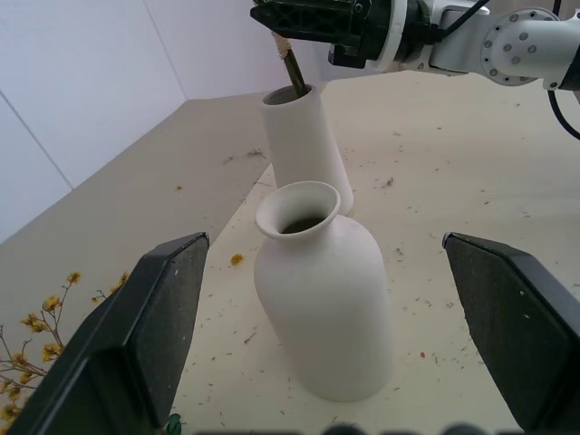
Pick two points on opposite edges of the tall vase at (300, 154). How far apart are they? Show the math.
Real span ≈ 6.7 cm
Endpoints: (272, 163), (335, 144)
Apparent span = √((335 − 272)² + (163 − 144)²) = 66 px
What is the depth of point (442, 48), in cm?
29.3
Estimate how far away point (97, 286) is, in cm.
40.5
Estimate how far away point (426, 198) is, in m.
0.38
